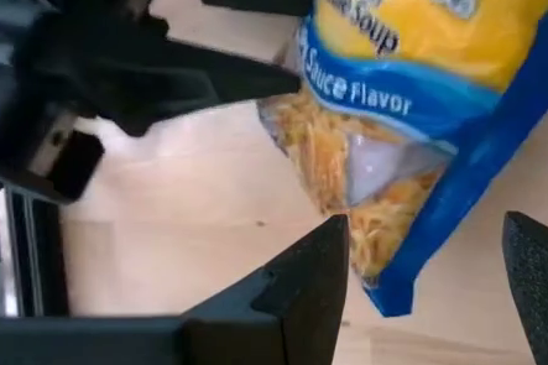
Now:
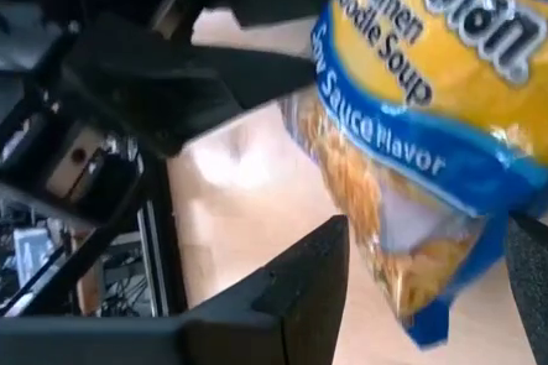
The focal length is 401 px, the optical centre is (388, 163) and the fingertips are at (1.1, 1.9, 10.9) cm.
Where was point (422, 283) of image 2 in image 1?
[385, 232]
